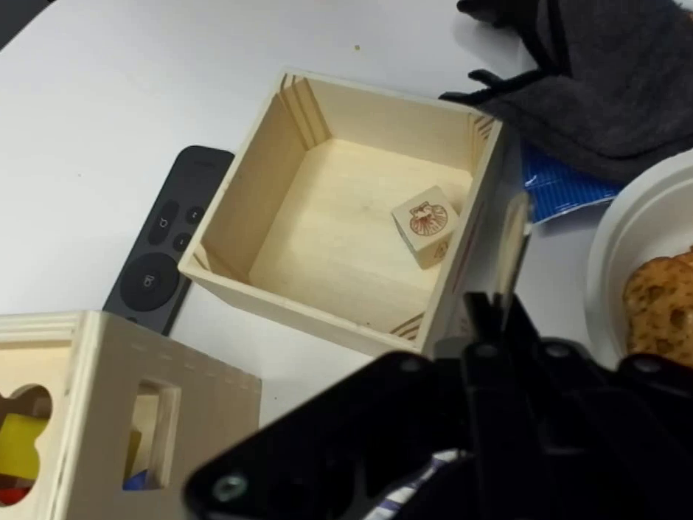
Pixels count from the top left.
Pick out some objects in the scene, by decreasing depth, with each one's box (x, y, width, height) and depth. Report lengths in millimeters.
1. open wooden box: [179, 72, 324, 283]; 335 mm
2. black remote control: [103, 146, 131, 190]; 332 mm
3. blue plastic packet: [521, 142, 102, 81]; 293 mm
4. wooden cube: [391, 186, 67, 83]; 291 mm

